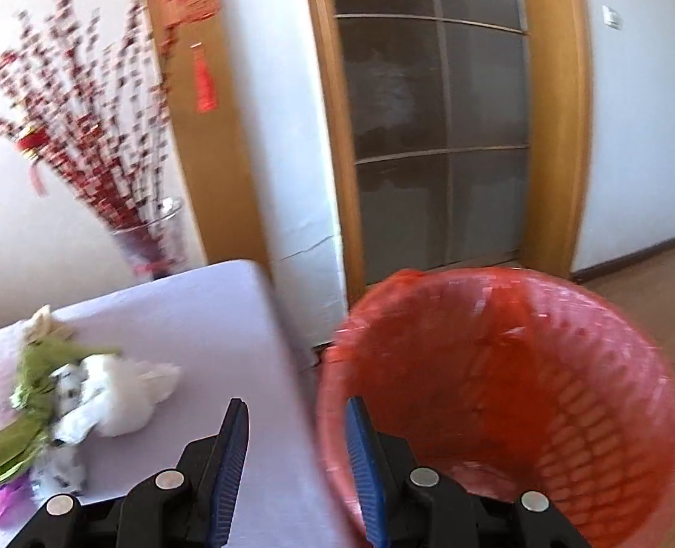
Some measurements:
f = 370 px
- What distance separates the green wrapper at pixel (19, 434) from the white-clothed table at pixel (201, 345)?
[a] 37.4 cm [b] 25.4 cm [c] 17.2 cm
- c
- Say which is more distant from the camera: the white bag at pixel (123, 394) or the spot at (231, 61).
[a] the white bag at pixel (123, 394) [b] the spot at (231, 61)
- b
- From the camera, how far is the white-clothed table at pixel (201, 345)?
[a] 30.0 cm [b] 61.4 cm [c] 14.7 cm [d] 125.6 cm
- a
- how far is it the spot at (544, 300) to the red-lined basket at pixel (510, 405)
[a] 6.6 cm [b] 12.8 cm
- b
- How far is the spot at (198, 288) from me, looking through this camera?
[a] 38.3 cm [b] 57.6 cm
- a
